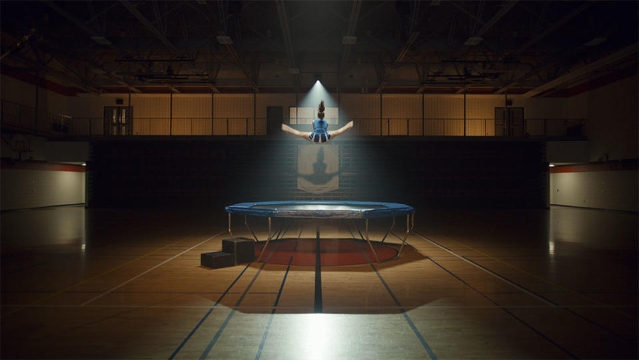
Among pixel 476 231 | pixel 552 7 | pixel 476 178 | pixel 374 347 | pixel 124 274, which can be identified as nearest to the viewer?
pixel 374 347

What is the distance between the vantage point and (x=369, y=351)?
253cm

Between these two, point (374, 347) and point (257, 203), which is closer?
point (374, 347)

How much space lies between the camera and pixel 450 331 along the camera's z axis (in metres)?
2.89

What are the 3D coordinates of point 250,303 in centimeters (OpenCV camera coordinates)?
(-67, 119, 356)

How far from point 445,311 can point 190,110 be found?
17791 mm

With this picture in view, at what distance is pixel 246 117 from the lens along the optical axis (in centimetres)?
1880

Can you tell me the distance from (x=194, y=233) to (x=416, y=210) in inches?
416

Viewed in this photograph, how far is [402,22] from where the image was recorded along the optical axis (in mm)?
11500

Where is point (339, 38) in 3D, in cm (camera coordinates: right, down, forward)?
(73, -516, 1346)

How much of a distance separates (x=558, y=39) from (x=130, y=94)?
1865 cm

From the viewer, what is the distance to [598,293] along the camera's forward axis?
12.7 feet

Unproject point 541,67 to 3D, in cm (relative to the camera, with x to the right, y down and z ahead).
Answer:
(807, -408, 1343)

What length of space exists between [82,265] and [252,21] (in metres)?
10.7

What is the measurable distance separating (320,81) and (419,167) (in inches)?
240

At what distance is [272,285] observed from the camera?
13.8ft

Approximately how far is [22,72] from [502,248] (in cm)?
1818

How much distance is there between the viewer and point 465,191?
1661 centimetres

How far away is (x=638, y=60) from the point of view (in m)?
13.3

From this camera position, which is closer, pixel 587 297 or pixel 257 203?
pixel 587 297

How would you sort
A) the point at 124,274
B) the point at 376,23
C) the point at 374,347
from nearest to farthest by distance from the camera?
the point at 374,347, the point at 124,274, the point at 376,23

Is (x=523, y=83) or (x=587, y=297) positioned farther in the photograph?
(x=523, y=83)

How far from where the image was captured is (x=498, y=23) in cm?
1289
